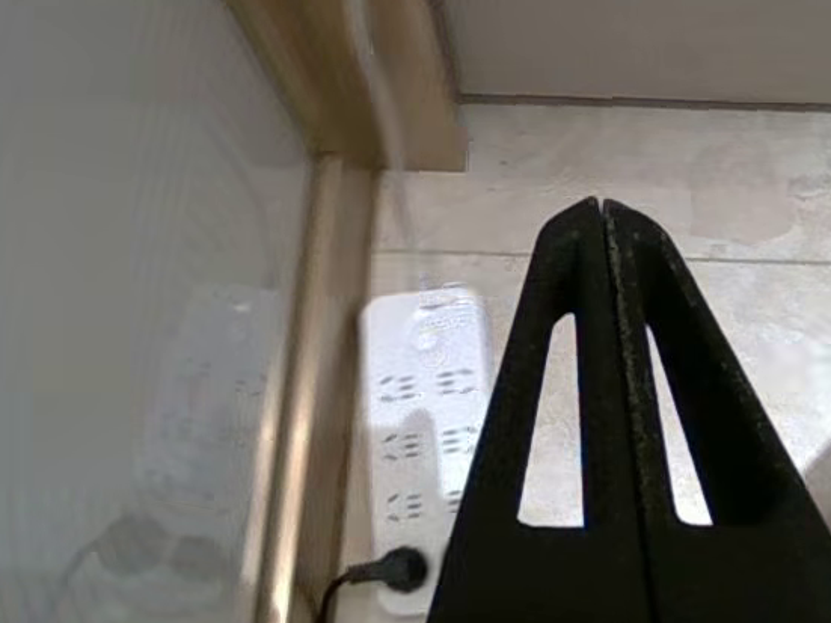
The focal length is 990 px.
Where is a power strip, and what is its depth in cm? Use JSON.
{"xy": [426, 329], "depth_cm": 74.3}
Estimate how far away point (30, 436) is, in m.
0.354
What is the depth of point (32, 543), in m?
0.358
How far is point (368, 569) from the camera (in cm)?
68.3
